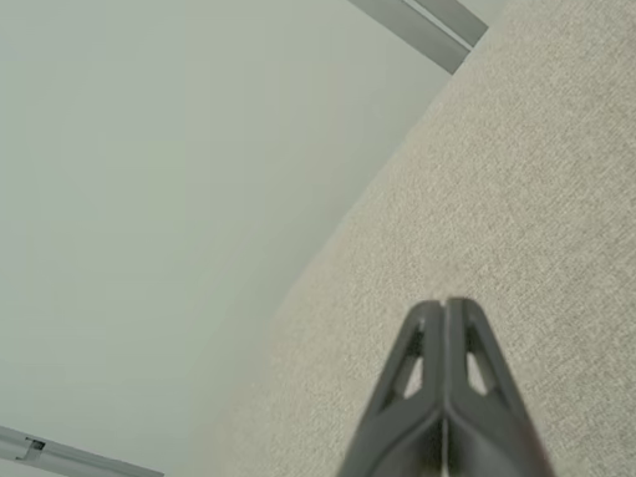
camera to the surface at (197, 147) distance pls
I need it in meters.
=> That's 0.840 m.
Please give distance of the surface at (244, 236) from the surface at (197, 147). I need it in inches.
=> Best guess: 5.8 in.
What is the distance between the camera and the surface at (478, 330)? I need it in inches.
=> The surface at (478, 330) sits about 3.7 in away.
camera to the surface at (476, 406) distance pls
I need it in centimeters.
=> 7.7 cm from the camera.
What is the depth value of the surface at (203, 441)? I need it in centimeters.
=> About 59.8 cm from the camera.
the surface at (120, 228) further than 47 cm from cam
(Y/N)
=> Y.
